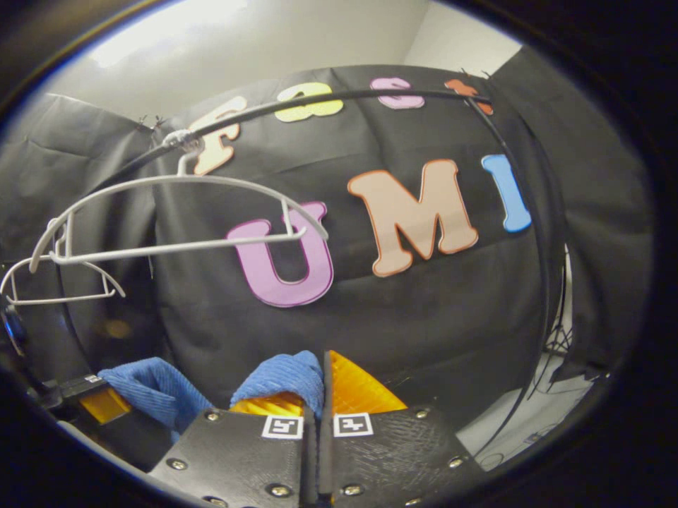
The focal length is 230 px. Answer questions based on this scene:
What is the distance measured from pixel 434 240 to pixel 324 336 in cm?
42.5

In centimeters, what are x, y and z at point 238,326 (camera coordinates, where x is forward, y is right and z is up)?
(60.0, -29.8, -24.8)

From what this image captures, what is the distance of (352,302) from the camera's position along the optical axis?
23.10 inches

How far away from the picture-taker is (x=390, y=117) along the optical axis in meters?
0.62

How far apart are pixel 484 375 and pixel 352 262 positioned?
0.65 metres

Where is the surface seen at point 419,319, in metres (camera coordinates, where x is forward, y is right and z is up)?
(0.573, 0.224, -0.200)

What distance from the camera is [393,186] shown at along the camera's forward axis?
0.58m

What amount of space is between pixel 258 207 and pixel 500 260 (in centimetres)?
77.2

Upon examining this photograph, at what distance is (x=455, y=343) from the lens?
0.56 meters

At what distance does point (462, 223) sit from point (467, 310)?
0.29 metres

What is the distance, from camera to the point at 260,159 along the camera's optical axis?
1.966 feet

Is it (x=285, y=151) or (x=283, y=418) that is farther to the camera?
(x=285, y=151)

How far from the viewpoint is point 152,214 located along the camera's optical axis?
520 millimetres

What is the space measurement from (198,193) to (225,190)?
91 millimetres

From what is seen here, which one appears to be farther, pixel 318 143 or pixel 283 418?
pixel 318 143

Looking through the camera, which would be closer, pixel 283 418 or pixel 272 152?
pixel 283 418

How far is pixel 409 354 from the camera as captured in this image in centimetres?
55.5

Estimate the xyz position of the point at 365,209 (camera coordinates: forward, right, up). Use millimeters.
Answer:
(587, 71, 134)

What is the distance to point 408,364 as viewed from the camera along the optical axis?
55.1cm

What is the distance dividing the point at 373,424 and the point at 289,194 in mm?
612

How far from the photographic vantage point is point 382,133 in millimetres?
610
